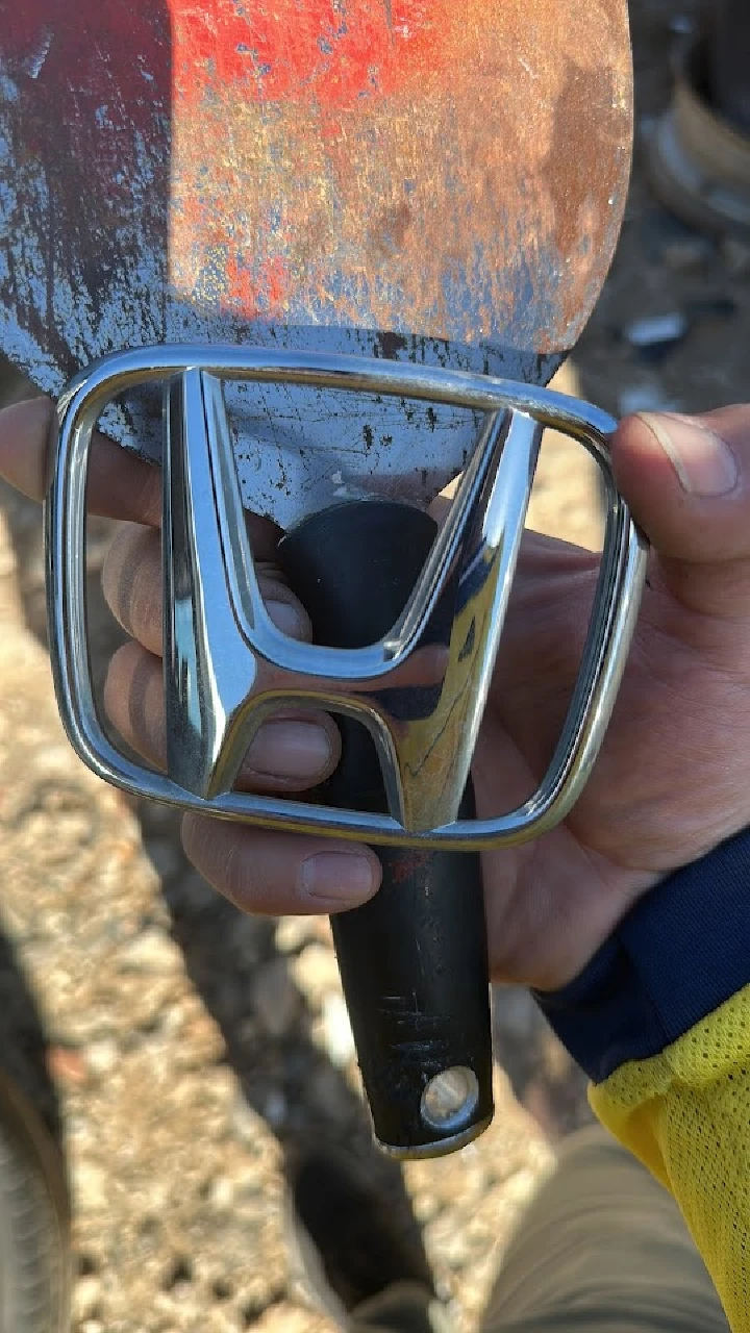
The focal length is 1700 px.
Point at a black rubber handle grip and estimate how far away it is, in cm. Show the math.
Position in the image: (418, 889)
Edge pixels: (349, 505), (440, 1151)
Size in the image = √((440 - 349)² + (1151 - 505)²) = 652 px
True size ≈ 13.7 cm
Depth = focal length × true size / size in the image = 1700 × 13.7 / 652 = 35.7 cm
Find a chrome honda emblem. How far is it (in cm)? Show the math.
Position in the image: (295, 674)
Edge pixels: (47, 525), (620, 677)
Size in the image = √((620 - 47)² + (677 - 525)²) = 593 px
True size ≈ 11.2 cm
Depth = focal length × true size / size in the image = 1700 × 11.2 / 593 = 32.1 cm
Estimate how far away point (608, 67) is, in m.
0.386
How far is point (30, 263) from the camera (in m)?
0.361
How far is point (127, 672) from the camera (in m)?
0.408
